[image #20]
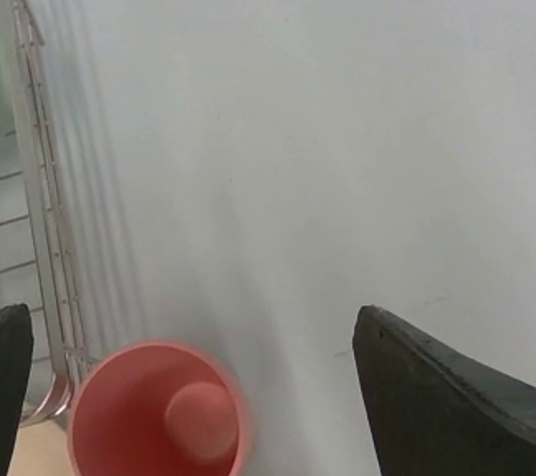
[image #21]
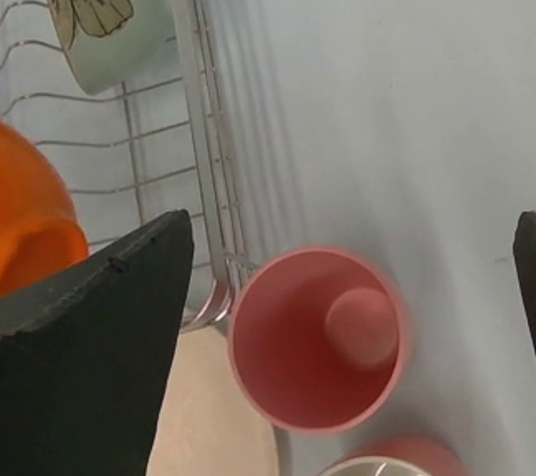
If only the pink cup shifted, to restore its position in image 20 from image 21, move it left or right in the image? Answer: left
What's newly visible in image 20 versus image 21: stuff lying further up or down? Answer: up
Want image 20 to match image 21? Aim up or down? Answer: down
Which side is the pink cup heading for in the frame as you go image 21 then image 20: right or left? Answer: left
